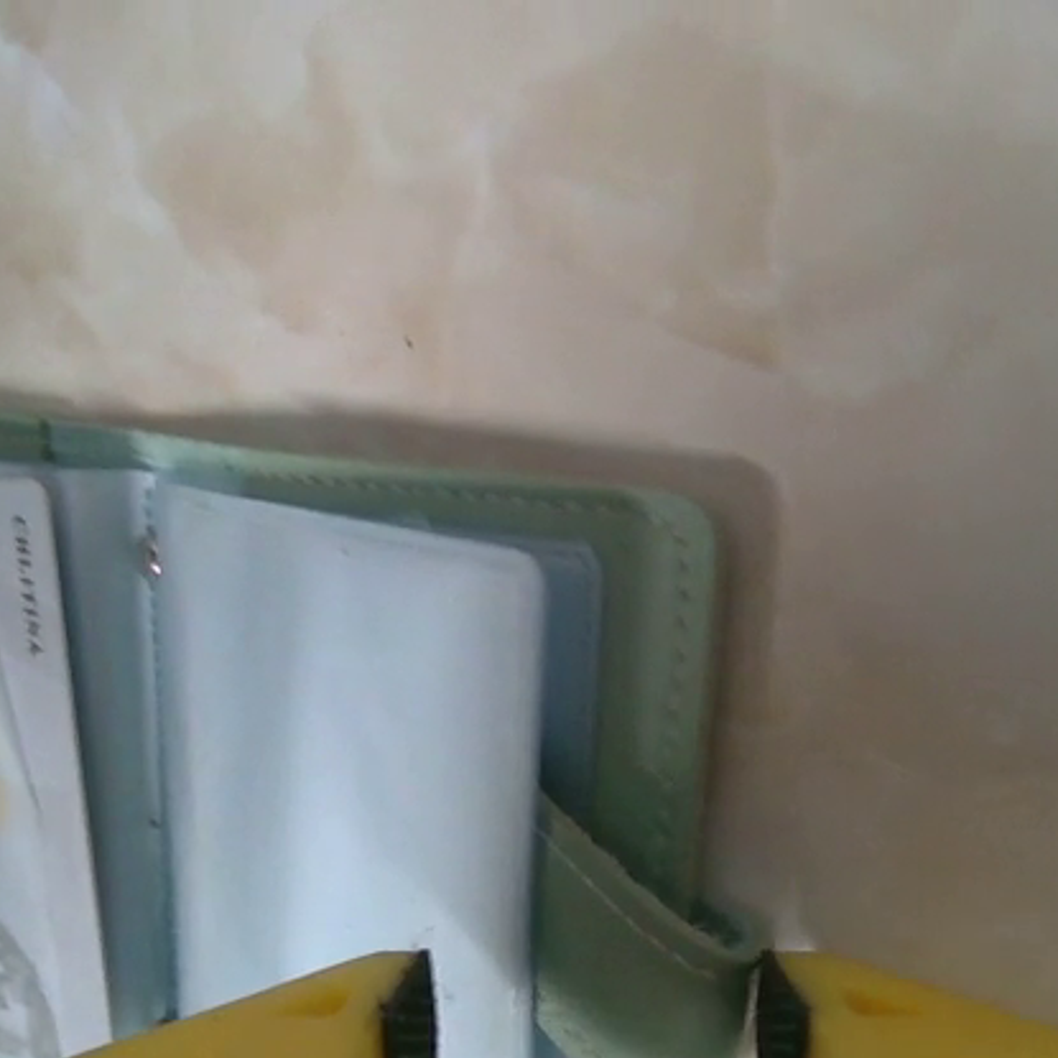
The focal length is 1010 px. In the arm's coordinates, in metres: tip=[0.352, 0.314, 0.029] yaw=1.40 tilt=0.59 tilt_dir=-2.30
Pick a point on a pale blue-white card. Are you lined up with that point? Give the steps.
Pale blue-white card: at (353, 766)
Going straight down, the gripper lands at: (644, 957)
Gap right in the image ≈ -0.038 m
Gap up in the image ≈ 0.015 m
Image right, in the arm's axes = (cos(yaw), sin(yaw)) = (cos(1.40), sin(1.40)) = (0.170, 0.985)
Image up, in the arm's axes = (-sin(yaw), cos(yaw)) = (-0.985, 0.170)
Move = gap right · image right + gap up · image up = -0.038 · (0.170, 0.985) + 0.015 · (-0.985, 0.170) = (-0.021, -0.035) m
Target = tip + move = (0.352, 0.314) + (-0.021, -0.035) = (0.331, 0.279) m
Length of the move = √((-0.021)² + (-0.035)²) = 0.041 m
Lined up (within 0.02 m)? 0.041 ≥ 0.02, so no
